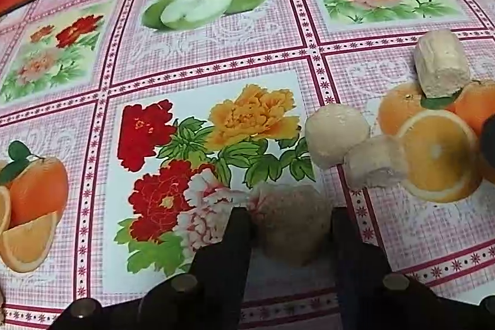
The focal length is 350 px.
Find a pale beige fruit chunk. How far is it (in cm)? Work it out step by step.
Location: (335, 127)
Edges: (310, 154), (355, 109)
Span in pixels = √((355 - 310)² + (154 - 109)²) = 64 px
Actual span ≈ 2.6 cm
Depth = focal length × actual span / span in pixels = 350 × 2.6 / 64 = 14.2 cm
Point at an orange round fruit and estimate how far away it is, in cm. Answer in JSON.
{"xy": [41, 187], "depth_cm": 14.1}
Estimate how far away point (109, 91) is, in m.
0.174
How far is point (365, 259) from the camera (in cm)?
9.1
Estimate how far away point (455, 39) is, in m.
0.149
